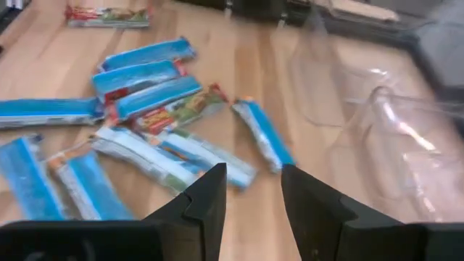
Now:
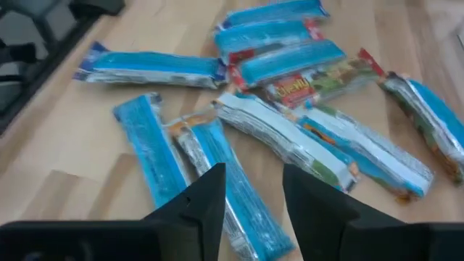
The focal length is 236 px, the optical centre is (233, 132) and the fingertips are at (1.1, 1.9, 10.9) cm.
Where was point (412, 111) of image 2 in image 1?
[248, 126]
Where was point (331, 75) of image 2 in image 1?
[188, 105]
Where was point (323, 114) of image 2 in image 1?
[179, 138]
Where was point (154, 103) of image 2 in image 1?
[33, 143]
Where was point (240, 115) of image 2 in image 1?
[111, 146]
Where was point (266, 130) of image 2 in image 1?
[131, 156]
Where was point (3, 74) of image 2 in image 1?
out of view
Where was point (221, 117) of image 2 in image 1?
[96, 149]
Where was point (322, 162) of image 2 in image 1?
[174, 174]
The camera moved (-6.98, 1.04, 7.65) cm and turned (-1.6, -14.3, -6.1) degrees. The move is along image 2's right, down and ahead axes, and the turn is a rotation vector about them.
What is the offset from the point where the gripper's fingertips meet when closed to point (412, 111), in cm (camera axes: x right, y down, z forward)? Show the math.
In image 1: (248, 126)
Lens distortion: small
With the camera's turn undone = (248, 126) rotated by (1.6, 14.3, 6.1) degrees = (310, 124)
Shift in x = 310 − 412 = -102 px
Pixels from centre = 310 − 233 = 77 px
Depth = (focal length × move right − pixels from centre × move ahead) / shift = (236 × (-6.98) − 77 × 7.65) / (-102) = (-1647.28 − 589.05) / (-102) = -2236.33 / (-102) = 21.9 cm
Right of the camera ≈ 16.8 cm
Down from the camera ≈ -2.0 cm
From the fingertips = (right, down, depth) − fingertips = (16.8, -2.0, 21.9) − (1.1, 1.9, 10.9) = (15.7, -3.9, 11.0) cm
Would closing now pinch that exact spot? no
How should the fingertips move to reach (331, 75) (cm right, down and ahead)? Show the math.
In image 1: (188, 105)
Lens distortion: small
With the camera's turn undone = (188, 105) rotated by (1.6, 14.3, 6.1) degrees = (251, 97)
Shift in x = 251 − 331 = -80 px
Pixels from centre = 251 − 233 = 18 px
Depth = (focal length × move right − pixels from centre × move ahead) / shift = (236 × (-6.98) − 18 × 7.65) / (-80) = (-1647.28 − 137.7) / (-80) = -1784.98 / (-80) = 22.3 cm
Right of the camera = (x − centre x) × depth / focal length = (331 − 233) × 22.3 / 236 = 9.3 cm
Down from the camera = (y − centre y) × depth / focal length = (75 − 132) × 22.3 / 236 = -5.4 cm
From the fingertips = (right, down, depth) − fingertips = (9.3, -5.4, 22.3) − (1.1, 1.9, 10.9) = (8.2, -7.3, 11.4) cm
Would closing now pinch that exact spot? no
